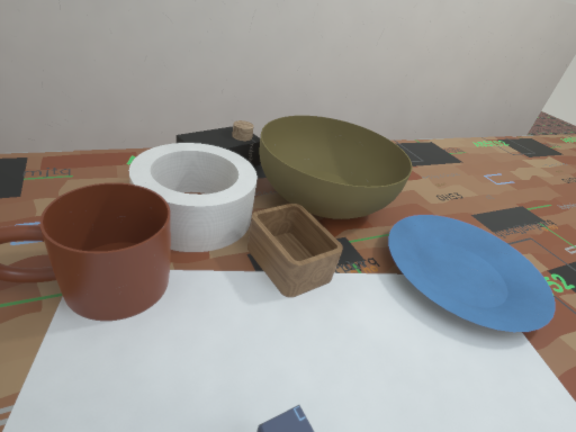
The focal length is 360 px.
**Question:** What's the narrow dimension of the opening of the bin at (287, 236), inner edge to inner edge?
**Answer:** 0.043 m.

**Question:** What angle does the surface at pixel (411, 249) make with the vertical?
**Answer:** 65 degrees.

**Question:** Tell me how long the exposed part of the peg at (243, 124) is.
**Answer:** 0.015 m.

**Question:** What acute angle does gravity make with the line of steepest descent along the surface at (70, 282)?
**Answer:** 2 degrees.

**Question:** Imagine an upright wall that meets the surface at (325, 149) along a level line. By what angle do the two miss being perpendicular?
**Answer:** 57 degrees.

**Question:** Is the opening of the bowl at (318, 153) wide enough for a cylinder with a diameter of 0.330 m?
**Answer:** No.

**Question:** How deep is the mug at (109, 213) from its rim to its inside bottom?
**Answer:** 0.054 m.

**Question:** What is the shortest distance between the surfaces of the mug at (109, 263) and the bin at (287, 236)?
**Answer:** 0.068 m.

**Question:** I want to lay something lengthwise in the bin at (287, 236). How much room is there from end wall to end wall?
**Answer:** 0.062 m.

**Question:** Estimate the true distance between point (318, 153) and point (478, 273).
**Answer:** 0.228 m.

